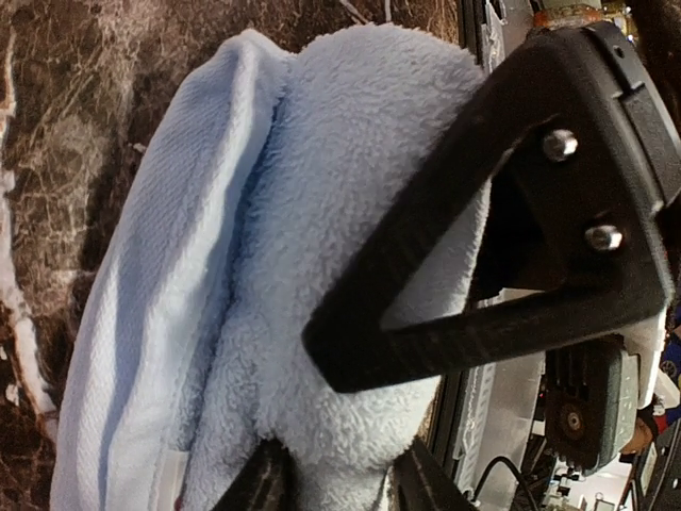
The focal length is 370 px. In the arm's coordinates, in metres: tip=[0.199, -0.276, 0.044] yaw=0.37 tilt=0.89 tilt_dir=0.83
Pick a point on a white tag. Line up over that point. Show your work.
White tag: at (176, 460)
Going straight down, the gripper lands at: (340, 450)
Offset right in the image ≈ -0.037 m
Offset up in the image ≈ 0.001 m
Image right, in the arm's axes = (cos(yaw), sin(yaw)) = (cos(0.37), sin(0.37)) = (0.932, 0.362)
Image up, in the arm's axes = (-sin(yaw), cos(yaw)) = (-0.362, 0.932)
Move = offset right × image right + offset up × image up = -0.037 × (0.932, 0.362) + 0.001 × (-0.362, 0.932) = (-0.035, -0.012) m
New position = tip + move = (0.199, -0.276) + (-0.035, -0.012) = (0.164, -0.288) m
Length of the move = √((-0.035)² + (-0.012)²) = 0.037 m
Lined up before moving (within 0.02 m)? 0.037 ≥ 0.02, so no
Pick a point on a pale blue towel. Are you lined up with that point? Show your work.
Pale blue towel: at (280, 154)
Going straight down, the gripper lands at: (340, 450)
Offset right in the image ≈ -0.013 m
Offset up in the image ≈ 0.078 m
Image right, in the arm's axes = (cos(yaw), sin(yaw)) = (cos(0.37), sin(0.37)) = (0.932, 0.362)
Image up, in the arm's axes = (-sin(yaw), cos(yaw)) = (-0.362, 0.932)
Move = offset right × image right + offset up × image up = -0.013 × (0.932, 0.362) + 0.078 × (-0.362, 0.932) = (-0.040, 0.068) m
New position = tip + move = (0.199, -0.276) + (-0.040, 0.068) = (0.159, -0.208) m
Length of the move = √((-0.040)² + 0.068²) = 0.079 m
Lined up (within 0.02 m)? 0.079 ≥ 0.02, so no
